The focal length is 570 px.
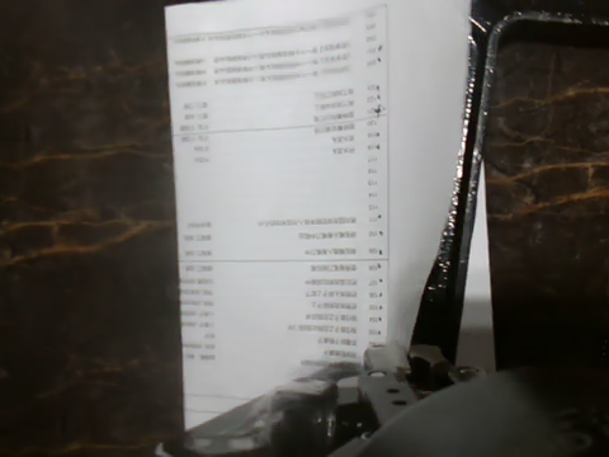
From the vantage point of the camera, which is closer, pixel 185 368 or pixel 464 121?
pixel 464 121

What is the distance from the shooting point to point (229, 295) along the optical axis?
0.277 metres

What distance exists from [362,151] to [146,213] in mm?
111

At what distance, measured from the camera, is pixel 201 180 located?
28.0 cm

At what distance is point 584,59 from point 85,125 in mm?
238

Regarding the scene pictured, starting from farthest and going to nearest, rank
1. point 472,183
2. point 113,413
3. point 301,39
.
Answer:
point 113,413, point 301,39, point 472,183

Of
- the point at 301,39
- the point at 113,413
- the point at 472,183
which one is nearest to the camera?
the point at 472,183

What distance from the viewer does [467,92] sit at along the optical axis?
9.79 inches

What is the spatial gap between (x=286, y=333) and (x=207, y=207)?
7.2 centimetres

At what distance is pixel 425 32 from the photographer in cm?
25.4

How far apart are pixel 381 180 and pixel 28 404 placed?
0.697 feet

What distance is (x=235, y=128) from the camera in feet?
0.906

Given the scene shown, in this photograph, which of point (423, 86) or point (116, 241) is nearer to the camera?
point (423, 86)

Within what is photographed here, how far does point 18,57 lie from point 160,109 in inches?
3.12

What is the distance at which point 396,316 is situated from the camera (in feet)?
0.854

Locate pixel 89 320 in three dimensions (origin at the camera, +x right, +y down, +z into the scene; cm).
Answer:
(-10.9, 4.7, 29.1)

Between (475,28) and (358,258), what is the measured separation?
112mm

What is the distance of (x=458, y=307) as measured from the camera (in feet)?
0.829

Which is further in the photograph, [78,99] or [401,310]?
[78,99]

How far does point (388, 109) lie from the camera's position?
26.0 cm

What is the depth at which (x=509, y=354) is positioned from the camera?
0.266 metres

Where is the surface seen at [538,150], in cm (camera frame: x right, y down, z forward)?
(10.6, -3.5, 26.2)

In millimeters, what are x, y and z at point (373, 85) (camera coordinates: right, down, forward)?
(31, -65, 262)
